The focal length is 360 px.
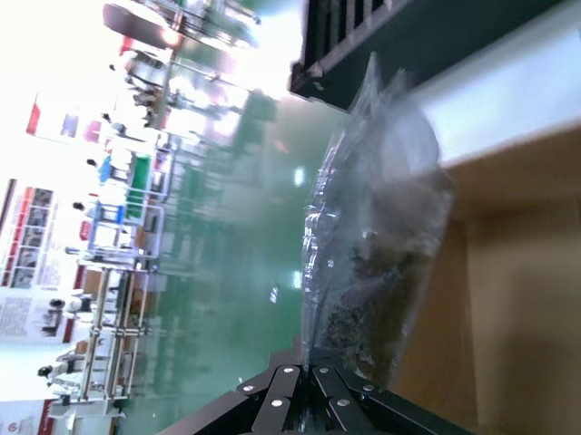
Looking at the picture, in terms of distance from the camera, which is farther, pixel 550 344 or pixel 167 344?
pixel 167 344

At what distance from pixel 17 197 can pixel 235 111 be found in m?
4.216

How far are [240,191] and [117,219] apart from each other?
332.3 cm

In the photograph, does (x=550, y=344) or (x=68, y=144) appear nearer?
(x=550, y=344)

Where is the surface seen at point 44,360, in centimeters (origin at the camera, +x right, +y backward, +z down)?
(-384.8, -555.1, 228.1)

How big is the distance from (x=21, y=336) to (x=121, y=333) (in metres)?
1.515

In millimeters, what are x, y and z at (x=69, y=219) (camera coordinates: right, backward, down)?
(-3719, -6009, 68)

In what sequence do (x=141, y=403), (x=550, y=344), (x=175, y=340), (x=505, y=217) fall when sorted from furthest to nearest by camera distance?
(x=141, y=403) → (x=175, y=340) → (x=505, y=217) → (x=550, y=344)

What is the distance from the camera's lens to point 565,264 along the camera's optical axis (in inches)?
13.28

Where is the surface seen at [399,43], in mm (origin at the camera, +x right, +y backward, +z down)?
(142, -448, -219)

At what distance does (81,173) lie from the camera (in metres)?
6.201

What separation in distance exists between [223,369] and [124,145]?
448.8cm

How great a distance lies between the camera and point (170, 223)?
5970 millimetres

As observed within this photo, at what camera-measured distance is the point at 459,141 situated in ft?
1.491

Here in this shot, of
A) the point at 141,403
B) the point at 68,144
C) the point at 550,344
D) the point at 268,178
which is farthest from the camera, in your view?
the point at 68,144

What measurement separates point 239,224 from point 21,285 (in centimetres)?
442.8

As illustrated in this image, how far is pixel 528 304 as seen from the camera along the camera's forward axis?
357mm

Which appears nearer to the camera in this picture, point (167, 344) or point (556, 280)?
point (556, 280)

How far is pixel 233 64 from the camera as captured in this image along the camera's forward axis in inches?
178.06

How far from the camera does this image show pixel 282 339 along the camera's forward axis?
7.877ft

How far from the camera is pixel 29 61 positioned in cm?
597.4

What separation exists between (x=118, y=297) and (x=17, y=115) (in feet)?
11.546

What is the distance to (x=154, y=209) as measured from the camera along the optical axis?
6.213 m
